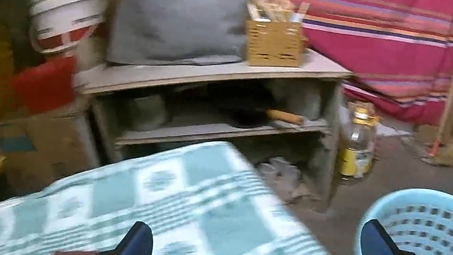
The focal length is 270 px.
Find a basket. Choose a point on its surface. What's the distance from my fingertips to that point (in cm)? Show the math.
Where the fingertips would meet: at (254, 221), depth: about 13.1 cm
Basket: at (276, 43), depth: about 71.1 cm
Forward = object depth - fingertip depth = 71.1 - 13.1 = 58.0 cm
Right of the fingertips: about 5.9 cm
Down from the fingertips: about -33.0 cm
Distance = sqrt(forward^2 + right^2 + down^2) = sqrt(58.0^2 + 5.9^2 + (-33.0)^2) = 67.0 cm
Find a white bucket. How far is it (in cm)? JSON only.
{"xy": [67, 13], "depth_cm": 65.0}
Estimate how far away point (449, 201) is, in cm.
33.1
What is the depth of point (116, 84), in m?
0.65
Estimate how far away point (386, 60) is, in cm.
112.0
